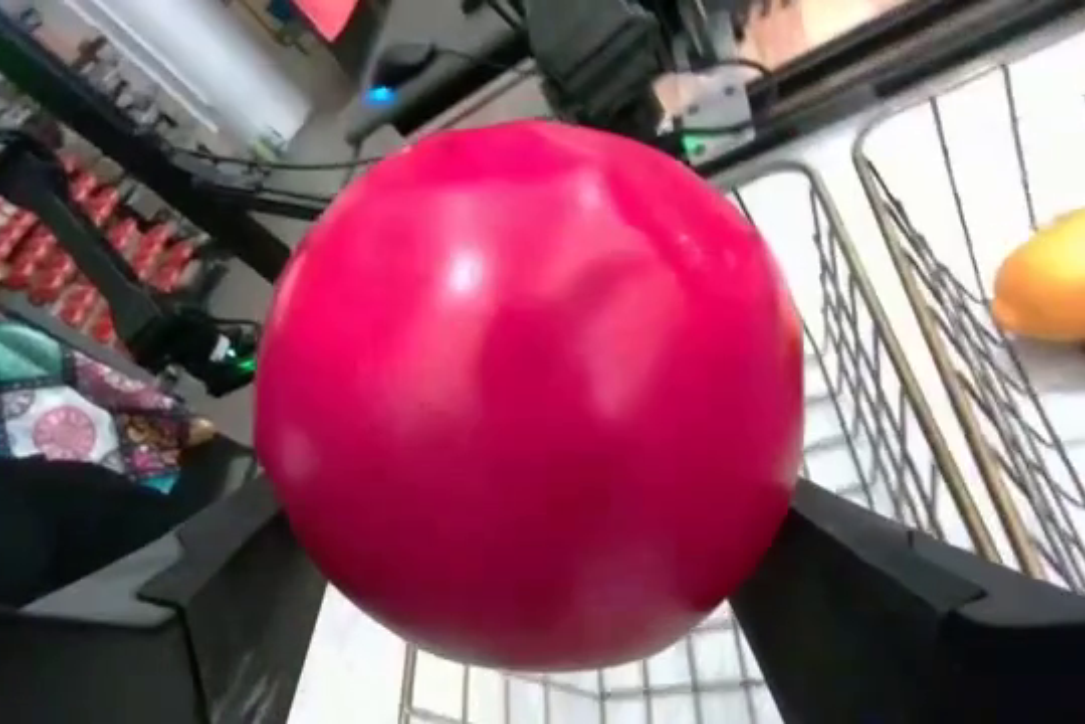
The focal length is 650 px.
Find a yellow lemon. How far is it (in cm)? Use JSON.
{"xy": [1041, 308], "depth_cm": 29.5}
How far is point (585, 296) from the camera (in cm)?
6.2
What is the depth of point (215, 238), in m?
0.614
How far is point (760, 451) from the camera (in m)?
0.069
